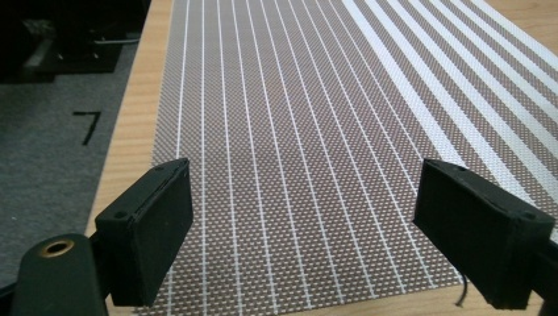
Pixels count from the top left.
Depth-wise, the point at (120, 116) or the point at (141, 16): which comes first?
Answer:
Between the point at (120, 116) and the point at (141, 16), the one more in the foreground is the point at (120, 116).
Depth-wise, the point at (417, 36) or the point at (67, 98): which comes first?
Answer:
Between the point at (417, 36) and the point at (67, 98), the one more in the foreground is the point at (417, 36).
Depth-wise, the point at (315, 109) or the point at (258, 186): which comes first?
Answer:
Between the point at (315, 109) and the point at (258, 186), the one more in the foreground is the point at (258, 186).
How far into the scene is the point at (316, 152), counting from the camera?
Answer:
Seen from the camera, the point at (316, 152) lies at a depth of 15.1 cm.
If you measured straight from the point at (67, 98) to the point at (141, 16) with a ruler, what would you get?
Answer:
In the real scene, the point at (67, 98) and the point at (141, 16) are separated by 46.6 cm, point to point.
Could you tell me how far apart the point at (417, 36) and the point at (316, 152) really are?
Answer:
The actual distance between the point at (417, 36) and the point at (316, 152) is close to 16.0 cm.
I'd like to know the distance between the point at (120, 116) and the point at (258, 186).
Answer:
Measured point to point, the point at (120, 116) and the point at (258, 186) are 9.0 cm apart.
